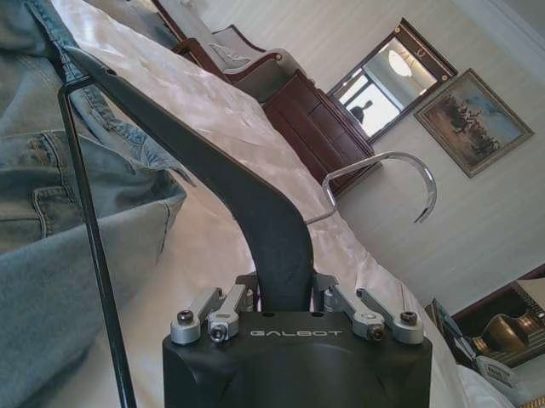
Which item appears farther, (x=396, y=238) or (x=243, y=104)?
(x=396, y=238)

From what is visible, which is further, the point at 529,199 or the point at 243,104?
the point at 529,199

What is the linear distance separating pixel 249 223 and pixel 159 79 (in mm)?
872

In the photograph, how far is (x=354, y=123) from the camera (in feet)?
11.288

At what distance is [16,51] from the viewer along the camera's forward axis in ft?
1.700

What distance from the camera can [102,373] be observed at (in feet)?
1.021

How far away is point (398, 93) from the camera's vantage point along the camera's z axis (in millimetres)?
3268

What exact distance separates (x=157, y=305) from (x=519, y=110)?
11.796ft

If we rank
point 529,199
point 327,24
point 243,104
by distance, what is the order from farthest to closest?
point 327,24 > point 529,199 > point 243,104

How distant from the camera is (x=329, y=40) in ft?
11.535

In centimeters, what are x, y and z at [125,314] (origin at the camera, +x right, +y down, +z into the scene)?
(-15.8, 12.2, 36.8)

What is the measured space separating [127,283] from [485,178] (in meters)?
3.488

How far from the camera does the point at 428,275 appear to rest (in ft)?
10.848

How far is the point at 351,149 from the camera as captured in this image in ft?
9.935

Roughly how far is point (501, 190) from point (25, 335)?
3.625 m

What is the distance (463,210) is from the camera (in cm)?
315.0

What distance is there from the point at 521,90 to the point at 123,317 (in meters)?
3.687

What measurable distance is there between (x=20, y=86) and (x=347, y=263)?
1042 millimetres

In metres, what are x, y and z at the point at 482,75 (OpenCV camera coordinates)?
(1.960, -1.196, 3.024)

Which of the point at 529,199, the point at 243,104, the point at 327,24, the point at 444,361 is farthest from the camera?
the point at 327,24

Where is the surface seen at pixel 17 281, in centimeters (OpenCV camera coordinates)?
(-18.7, 5.7, 24.6)

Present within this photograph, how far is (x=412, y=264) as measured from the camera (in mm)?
3356
